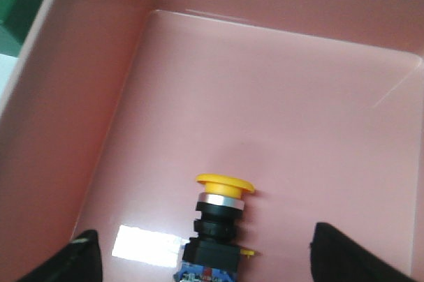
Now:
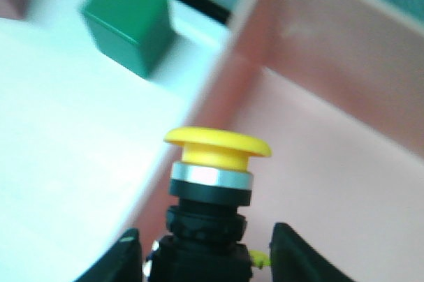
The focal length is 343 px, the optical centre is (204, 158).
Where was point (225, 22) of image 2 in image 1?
out of view
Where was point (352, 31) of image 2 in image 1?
out of view
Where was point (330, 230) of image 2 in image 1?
[268, 152]
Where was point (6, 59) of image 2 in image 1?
out of view
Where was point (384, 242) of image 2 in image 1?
[329, 145]
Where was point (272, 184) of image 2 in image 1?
[194, 125]
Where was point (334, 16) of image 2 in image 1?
out of view
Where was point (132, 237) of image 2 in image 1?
on the gripper
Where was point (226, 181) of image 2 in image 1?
moved
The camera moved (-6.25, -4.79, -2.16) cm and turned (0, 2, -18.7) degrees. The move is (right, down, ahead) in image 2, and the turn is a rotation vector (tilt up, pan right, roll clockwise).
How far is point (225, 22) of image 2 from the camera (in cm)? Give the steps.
Match in image 1: out of view, so can't triangulate
Estimated depth ≈ 30.0 cm
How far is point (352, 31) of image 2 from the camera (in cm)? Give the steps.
Match in image 1: out of view, so can't triangulate
Estimated depth ≈ 22.2 cm
